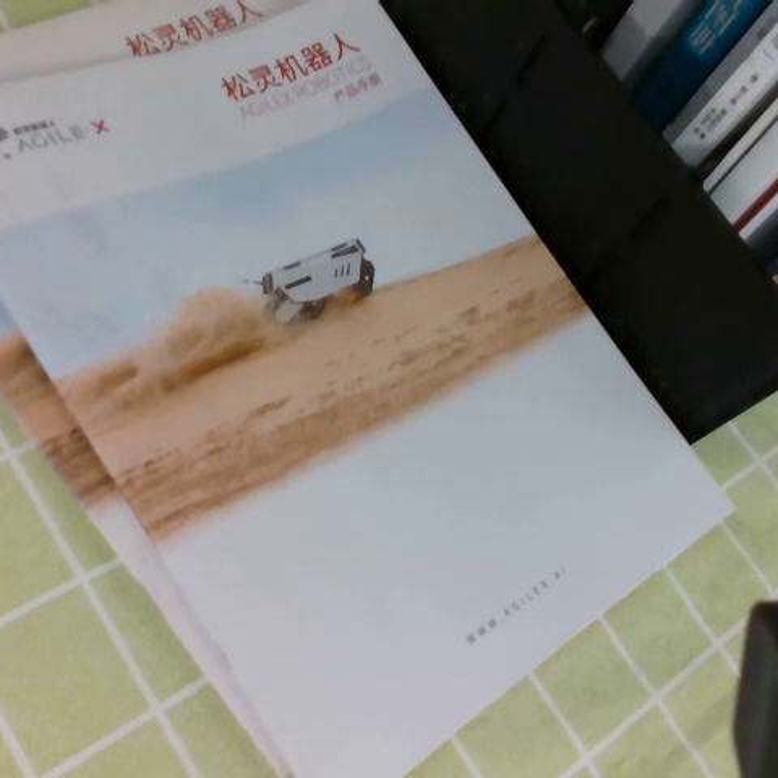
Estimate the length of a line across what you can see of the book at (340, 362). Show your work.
Actual size ≈ 28.8 cm
Edge pixels: (153, 57), (530, 670)
Size in pixels = sqrt((530 - 153)^2 + (670 - 57)^2) = 720 px
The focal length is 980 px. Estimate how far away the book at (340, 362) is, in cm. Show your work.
Distance from the camera = focal length * actual size / size in pixels = 980 * 28.8 / 720 = 39.2 cm
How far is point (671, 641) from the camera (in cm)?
39.8
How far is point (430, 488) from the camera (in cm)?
37.6
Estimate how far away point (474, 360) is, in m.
0.41
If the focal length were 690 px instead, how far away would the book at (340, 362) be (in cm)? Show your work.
Distance from the camera = focal length * actual size / size in pixels = 690 * 28.8 / 720 = 27.6 cm
